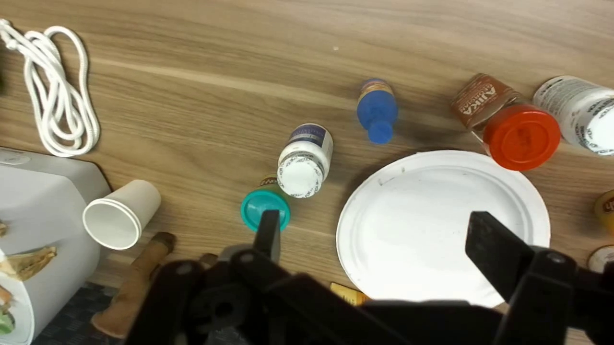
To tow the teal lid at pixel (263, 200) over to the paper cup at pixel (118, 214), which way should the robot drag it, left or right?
left
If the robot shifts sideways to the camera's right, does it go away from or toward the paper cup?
away from
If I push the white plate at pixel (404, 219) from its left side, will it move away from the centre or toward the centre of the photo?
away from the centre
